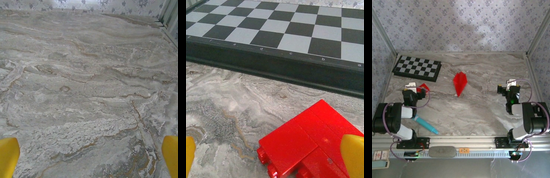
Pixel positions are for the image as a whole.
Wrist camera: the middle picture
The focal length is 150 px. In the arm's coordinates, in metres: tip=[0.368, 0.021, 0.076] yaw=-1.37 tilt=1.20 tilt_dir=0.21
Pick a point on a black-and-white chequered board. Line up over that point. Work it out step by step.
Black-and-white chequered board: pixel (273, 34)
Where the gripper would land: (267, 158)
Offset right in the image ≈ 0.011 m
Offset up in the image ≈ 0.172 m
Image right, in the arm's axes = (cos(yaw), sin(yaw)) = (cos(-1.37), sin(-1.37)) = (0.199, -0.980)
Image up, in the arm's axes = (-sin(yaw), cos(yaw)) = (0.980, 0.199)
Move = offset right × image right + offset up × image up = 0.011 × (0.199, -0.980) + 0.172 × (0.980, 0.199) = (0.171, 0.023) m
Goal = tip + move = (0.368, 0.021) + (0.171, 0.023) = (0.539, 0.044) m
Length of the move = √(0.171² + 0.023²) = 0.173 m
Lined up before moving (within 0.02 m)? 0.173 ≥ 0.02, so no
